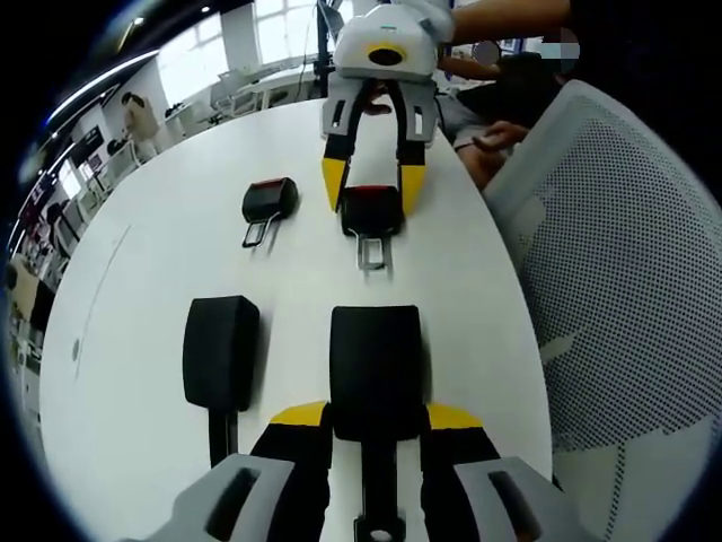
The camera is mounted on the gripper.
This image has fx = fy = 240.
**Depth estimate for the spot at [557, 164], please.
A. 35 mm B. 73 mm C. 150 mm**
C

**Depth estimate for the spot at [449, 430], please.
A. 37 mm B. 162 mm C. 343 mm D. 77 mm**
D

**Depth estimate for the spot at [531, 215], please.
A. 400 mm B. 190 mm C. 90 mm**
B

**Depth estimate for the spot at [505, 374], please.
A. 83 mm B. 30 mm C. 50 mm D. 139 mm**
D

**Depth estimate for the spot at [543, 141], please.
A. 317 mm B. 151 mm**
B

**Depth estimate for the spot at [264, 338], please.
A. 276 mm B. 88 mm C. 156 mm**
C

